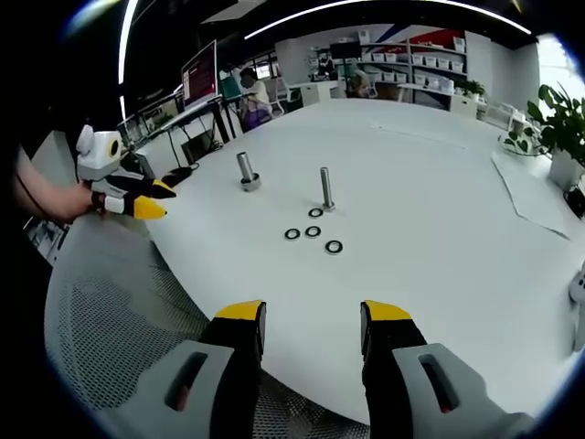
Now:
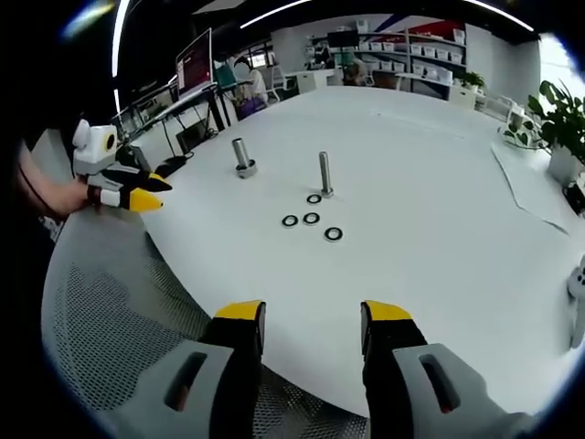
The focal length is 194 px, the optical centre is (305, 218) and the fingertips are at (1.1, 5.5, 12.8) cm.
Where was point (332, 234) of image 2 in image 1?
[332, 247]
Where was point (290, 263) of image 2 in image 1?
[291, 275]
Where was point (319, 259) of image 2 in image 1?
[320, 271]
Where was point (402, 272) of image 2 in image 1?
[402, 282]
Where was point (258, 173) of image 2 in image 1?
[261, 186]
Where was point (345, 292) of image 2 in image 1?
[344, 302]
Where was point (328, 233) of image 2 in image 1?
[329, 246]
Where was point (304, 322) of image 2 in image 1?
[305, 331]
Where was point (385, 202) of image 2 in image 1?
[385, 215]
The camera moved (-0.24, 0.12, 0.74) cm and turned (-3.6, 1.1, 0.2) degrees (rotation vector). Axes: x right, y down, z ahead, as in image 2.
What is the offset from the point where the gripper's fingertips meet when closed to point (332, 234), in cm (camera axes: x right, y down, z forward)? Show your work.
In image 1: (332, 247)
Lens distortion: small
Without the rotation = (332, 247) rotated by (3.6, -1.1, -0.2) degrees = (328, 234)
Shift in x = 328 − 332 = -4 px, too small to triangulate
Depth ≈ 20.8 cm
Right of the camera = (x − centre x) × depth / focal length = (332 − 305) × 20.8 / 194 = 2.9 cm
Down from the camera = (y − centre y) × depth / focal length = (234 − 218) × 20.8 / 194 = 1.7 cm
Offset = (right, down, depth) − fingertips = (2.9, 1.7, 20.8) − (1.1, 5.5, 12.8) = (1.8, -3.8, 8.0) cm
Between the fingers? no
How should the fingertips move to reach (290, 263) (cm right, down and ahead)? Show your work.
In image 1: (291, 275)
Lens distortion: small
Without the rotation = (291, 275) rotated by (3.6, -1.1, -0.2) degrees = (288, 262)
Shift in x = 288 − 290 = -2 px, too small to triangulate
Depth ≈ 19.0 cm
Right of the camera = (x − centre x) × depth / focal length = (290 − 305) × 19.0 / 194 = -1.5 cm
Down from the camera = (y − centre y) × depth / focal length = (263 − 218) × 19.0 / 194 = 4.4 cm
Offset = (right, down, depth) − fingertips = (-1.5, 4.4, 19.0) − (1.1, 5.5, 12.8) = (-2.6, -1.1, 6.2) cm
Between the fingers? no
